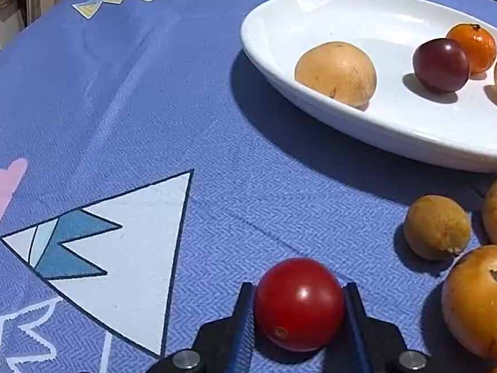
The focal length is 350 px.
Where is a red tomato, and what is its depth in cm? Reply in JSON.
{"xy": [300, 305], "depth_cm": 10.5}
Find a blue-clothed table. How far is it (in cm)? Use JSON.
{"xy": [87, 102], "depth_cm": 20.5}
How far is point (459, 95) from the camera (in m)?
0.22
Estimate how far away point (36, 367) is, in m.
0.10
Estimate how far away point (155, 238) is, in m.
0.14
